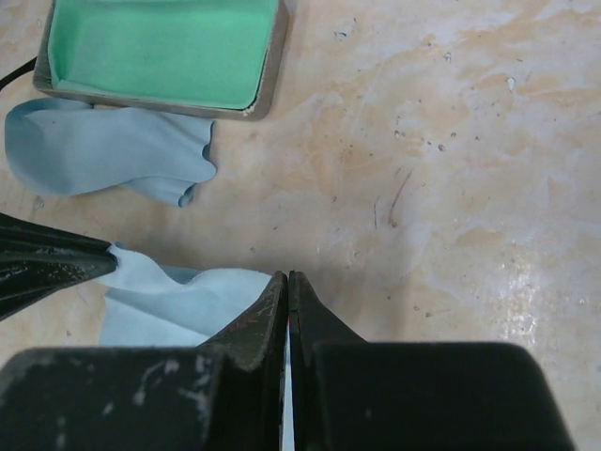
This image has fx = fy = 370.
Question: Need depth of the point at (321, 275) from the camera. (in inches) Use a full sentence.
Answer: Seen from the camera, the point at (321, 275) lies at a depth of 7.1 inches.

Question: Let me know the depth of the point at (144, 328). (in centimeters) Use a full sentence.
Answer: Relative to the camera, the point at (144, 328) sits at a depth of 21.2 centimeters.

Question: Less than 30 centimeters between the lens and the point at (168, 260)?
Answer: Yes

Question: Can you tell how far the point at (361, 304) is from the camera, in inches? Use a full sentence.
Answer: The z-distance from the camera to the point at (361, 304) is 6.9 inches.

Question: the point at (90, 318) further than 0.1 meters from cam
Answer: Yes

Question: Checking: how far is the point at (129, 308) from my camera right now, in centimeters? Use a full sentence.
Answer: The point at (129, 308) is at a depth of 21.6 centimeters.

